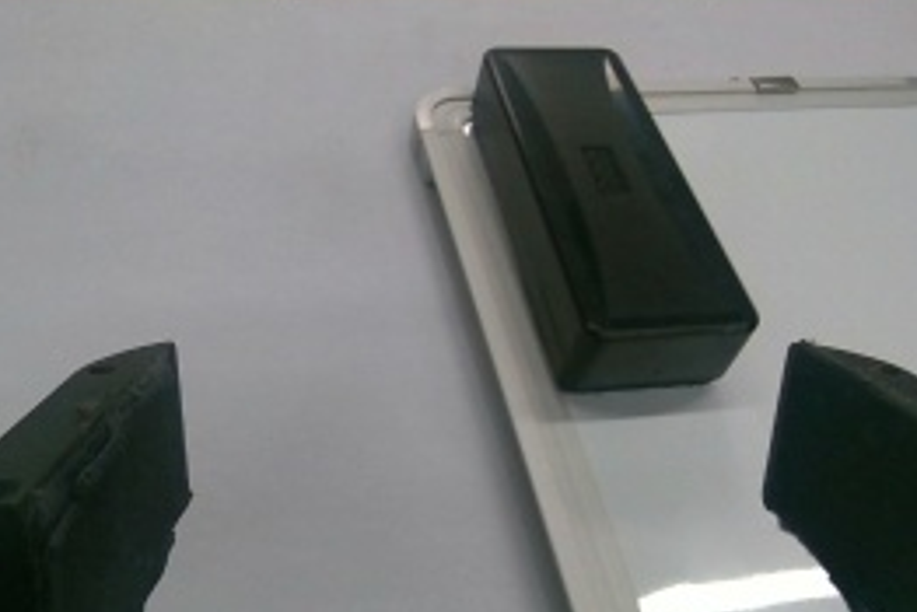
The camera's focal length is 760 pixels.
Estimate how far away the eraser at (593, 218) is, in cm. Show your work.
True size ≈ 5.3 cm
Edges: (513, 244), (686, 189)
Size in pixels = sqrt((686 - 513)^2 + (244 - 189)^2) = 182 px
Depth = focal length * true size / size in pixels = 760 * 5.3 / 182 = 22.1 cm
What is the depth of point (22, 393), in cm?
20.4
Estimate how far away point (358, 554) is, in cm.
18.7
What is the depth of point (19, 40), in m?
0.294
